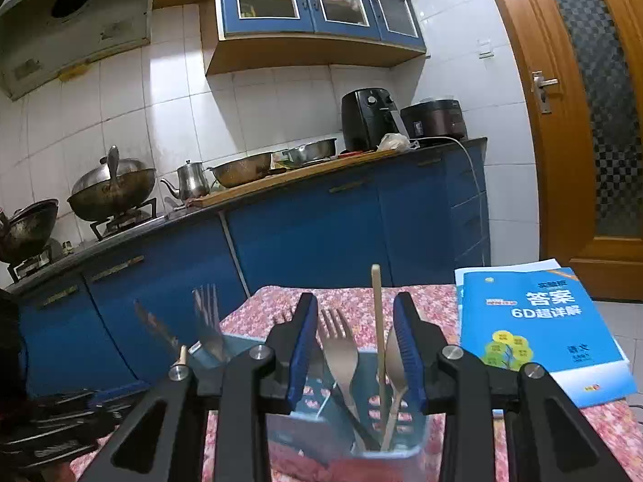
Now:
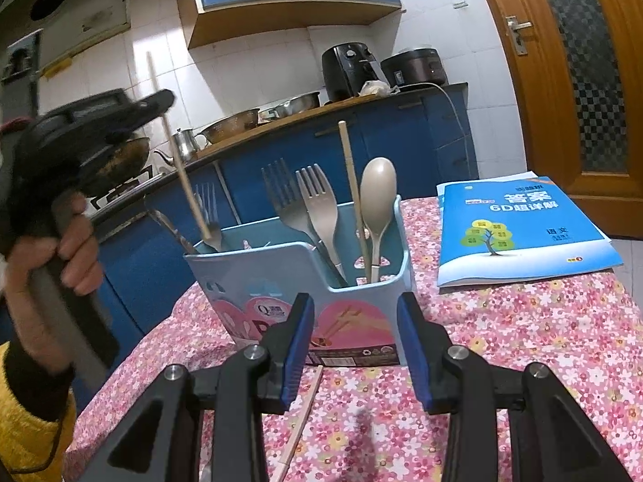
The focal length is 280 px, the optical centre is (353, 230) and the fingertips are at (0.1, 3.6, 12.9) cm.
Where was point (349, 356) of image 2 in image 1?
out of view
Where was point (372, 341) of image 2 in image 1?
out of view
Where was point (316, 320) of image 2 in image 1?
[326, 467]
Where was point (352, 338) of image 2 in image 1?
[361, 479]
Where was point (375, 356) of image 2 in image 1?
out of view
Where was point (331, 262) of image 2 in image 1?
[345, 405]
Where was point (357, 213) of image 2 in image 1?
[380, 362]
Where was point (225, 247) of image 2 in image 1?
[226, 354]
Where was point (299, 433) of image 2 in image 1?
out of view
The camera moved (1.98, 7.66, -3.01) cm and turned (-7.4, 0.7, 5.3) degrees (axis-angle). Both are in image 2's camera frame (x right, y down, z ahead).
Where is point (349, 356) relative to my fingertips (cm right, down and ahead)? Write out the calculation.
Match in image 1: out of view, so can't triangulate
Depth by eye: about 19.7 cm
Right of the camera: about -0.4 cm
Down from the camera: about 9.6 cm
From the fingertips = (right, down, depth) - fingertips = (-0.4, 9.6, 19.7) - (0.1, 3.6, 12.9) = (-0.5, 6.0, 6.8) cm
Is that point where the fingertips would close? no
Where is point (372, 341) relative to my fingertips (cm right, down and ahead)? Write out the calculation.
Match in image 1: out of view, so can't triangulate
Depth by eye: about 18.6 cm
Right of the camera: about 1.3 cm
Down from the camera: about 7.9 cm
From the fingertips = (right, down, depth) - fingertips = (1.3, 7.9, 18.6) - (0.1, 3.6, 12.9) = (1.2, 4.3, 5.7) cm
Is that point where the fingertips would close? no
